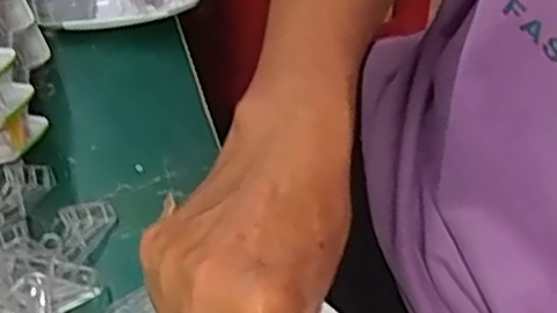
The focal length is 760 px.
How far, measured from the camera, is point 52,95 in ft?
1.361

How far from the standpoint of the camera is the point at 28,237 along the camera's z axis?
36.2 cm

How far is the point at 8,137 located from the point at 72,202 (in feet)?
0.152

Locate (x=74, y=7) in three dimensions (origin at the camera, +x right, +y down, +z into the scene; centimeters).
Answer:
(-12.1, -8.8, 44.6)

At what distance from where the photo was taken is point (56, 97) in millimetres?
414

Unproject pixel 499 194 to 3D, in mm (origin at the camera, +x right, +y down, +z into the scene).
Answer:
(106, 18, 379)

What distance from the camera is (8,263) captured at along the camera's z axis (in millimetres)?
348

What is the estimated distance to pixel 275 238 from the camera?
0.922 feet

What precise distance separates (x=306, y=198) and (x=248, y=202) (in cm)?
2.2

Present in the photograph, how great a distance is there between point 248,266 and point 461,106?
154mm

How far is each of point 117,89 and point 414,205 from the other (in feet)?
0.600

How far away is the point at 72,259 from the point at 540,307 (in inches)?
9.17

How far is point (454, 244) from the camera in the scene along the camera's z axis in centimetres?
41.8

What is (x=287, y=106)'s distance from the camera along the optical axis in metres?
0.319

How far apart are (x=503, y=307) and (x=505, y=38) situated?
0.153 meters

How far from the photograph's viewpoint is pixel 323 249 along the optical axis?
29.0 cm

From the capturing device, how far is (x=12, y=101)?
1.222 ft

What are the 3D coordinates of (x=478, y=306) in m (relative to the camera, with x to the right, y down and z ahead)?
(0.106, 0.080, 0.419)

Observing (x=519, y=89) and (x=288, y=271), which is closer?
(x=288, y=271)
